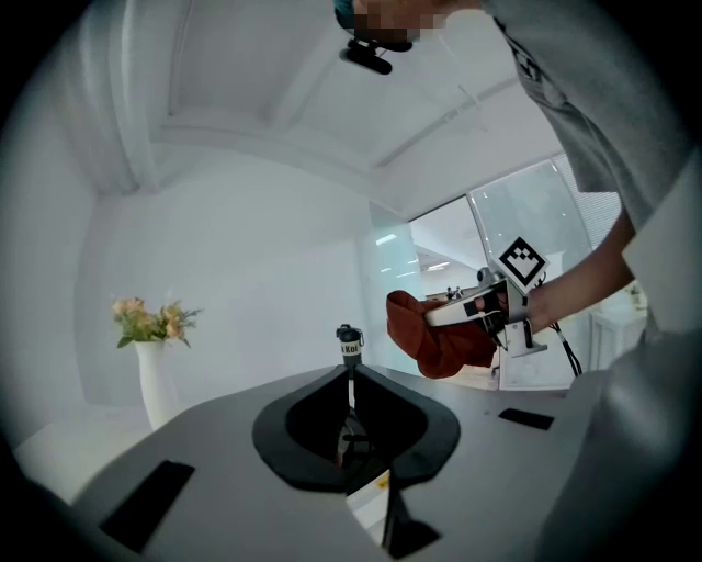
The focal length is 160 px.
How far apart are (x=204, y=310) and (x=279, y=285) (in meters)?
0.483

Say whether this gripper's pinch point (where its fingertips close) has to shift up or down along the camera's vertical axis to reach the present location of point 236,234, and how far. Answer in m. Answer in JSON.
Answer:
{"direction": "up", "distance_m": 0.379}

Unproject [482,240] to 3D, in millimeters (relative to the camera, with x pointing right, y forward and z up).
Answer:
(1489, 1585, 492)

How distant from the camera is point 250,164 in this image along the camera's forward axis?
3.466ft

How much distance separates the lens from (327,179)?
4.979 ft

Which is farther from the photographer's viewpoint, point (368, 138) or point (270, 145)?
point (368, 138)

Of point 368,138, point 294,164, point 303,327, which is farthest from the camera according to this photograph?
point 368,138

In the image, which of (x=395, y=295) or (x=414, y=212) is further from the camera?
(x=414, y=212)

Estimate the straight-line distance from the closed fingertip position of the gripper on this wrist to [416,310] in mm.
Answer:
159

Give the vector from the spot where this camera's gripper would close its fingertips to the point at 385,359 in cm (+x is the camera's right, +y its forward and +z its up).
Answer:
(33.0, 145.4, -70.7)

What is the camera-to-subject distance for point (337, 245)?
56.29 inches

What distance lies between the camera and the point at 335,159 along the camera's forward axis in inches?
65.63

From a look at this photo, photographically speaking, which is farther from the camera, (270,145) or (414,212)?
(414,212)

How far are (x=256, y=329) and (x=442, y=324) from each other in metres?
1.032

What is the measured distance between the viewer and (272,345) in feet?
3.153

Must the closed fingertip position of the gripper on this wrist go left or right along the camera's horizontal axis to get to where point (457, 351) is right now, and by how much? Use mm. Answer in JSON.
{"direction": "right", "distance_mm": 135}

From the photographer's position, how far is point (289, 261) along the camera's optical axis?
44.80 inches

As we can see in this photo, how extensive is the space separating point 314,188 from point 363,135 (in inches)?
45.94

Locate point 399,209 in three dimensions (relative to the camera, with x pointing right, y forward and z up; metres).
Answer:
(0.677, 2.180, 1.059)

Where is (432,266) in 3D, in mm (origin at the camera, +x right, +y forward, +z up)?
(1548, 2986, 339)

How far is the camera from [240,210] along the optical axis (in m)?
0.971

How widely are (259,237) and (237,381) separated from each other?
3.044 feet

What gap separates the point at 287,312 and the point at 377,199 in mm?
1720

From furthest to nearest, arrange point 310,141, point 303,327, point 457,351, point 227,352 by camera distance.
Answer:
point 310,141 > point 303,327 > point 227,352 > point 457,351

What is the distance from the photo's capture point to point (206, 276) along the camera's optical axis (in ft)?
2.603

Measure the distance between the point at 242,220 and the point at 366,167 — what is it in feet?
6.008

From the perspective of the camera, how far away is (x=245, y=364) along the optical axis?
2.730 ft
